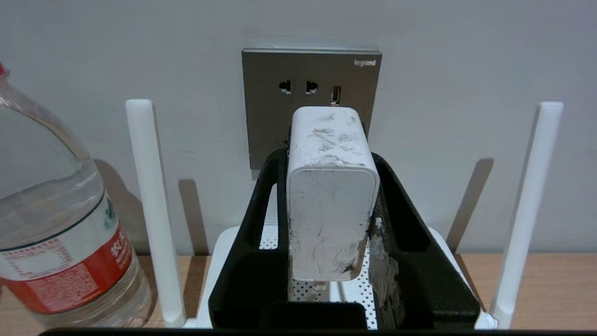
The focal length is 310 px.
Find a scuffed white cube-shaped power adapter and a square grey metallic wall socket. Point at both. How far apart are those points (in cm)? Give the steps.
Scuffed white cube-shaped power adapter: at (332, 195), depth ≈ 9.8 cm
Square grey metallic wall socket: at (309, 79), depth ≈ 18.9 cm
Offset in the image plane ≈ 6.5 cm
Depth offset = 18.9 − 9.8 = 9.1 cm
Straight-line distance = √(offset in the image plane² + depth offset²) = √(6.5² + 9.1²) = 11.2 cm
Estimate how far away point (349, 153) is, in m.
0.10
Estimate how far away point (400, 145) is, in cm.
22.9
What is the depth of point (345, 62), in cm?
18.4
